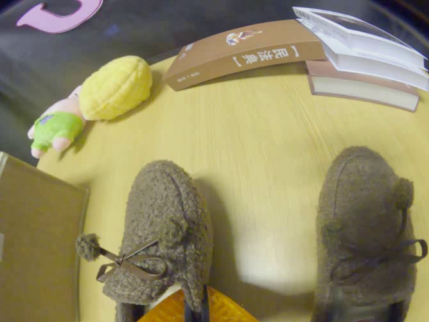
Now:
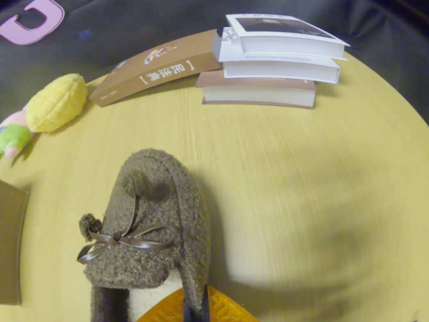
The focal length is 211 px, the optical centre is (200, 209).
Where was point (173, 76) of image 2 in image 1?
[273, 60]
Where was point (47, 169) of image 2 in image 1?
[111, 163]
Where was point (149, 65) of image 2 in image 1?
[238, 47]
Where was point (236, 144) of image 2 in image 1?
[365, 143]
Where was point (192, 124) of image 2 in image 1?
[311, 115]
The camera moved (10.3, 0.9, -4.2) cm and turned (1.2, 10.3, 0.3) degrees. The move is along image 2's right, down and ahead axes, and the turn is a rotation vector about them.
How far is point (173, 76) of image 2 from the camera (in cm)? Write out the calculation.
Match in image 1: (273, 60)
Lens distortion: too large to triangulate
Depth by eye ≈ 27.0 cm
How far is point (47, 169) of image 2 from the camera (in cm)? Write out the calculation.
Match in image 1: (111, 163)
Lens distortion: too large to triangulate
Depth by eye ≈ 34.3 cm
